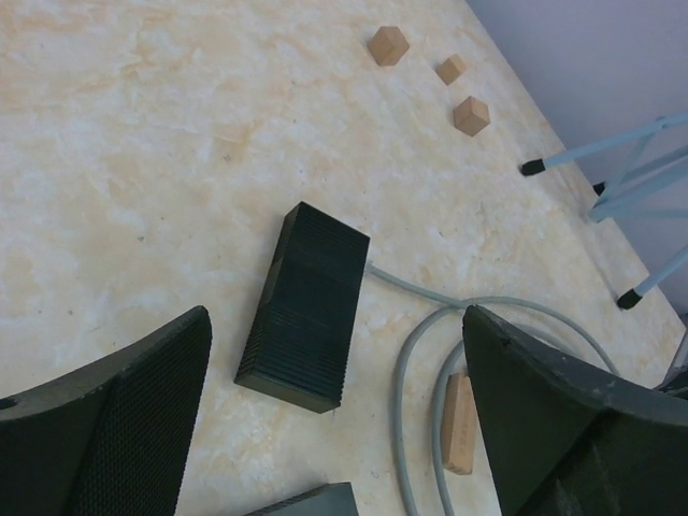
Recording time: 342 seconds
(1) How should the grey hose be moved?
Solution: Lift it gently and keep its curves loose so it doesn't kink or snag on nearby things.
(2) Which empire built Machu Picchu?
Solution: The Inca Empire built Machu Picchu in the 15th century.
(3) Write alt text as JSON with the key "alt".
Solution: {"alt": "A black block, small wooden pieces and a grey hose on a mottled beige surface, seen between two dark gripper fingers."}
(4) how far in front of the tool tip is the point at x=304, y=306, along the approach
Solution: Close to 9.9 cm.
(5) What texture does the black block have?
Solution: Its surface is covered in fine parallel ridges.
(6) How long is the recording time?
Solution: 342 seconds
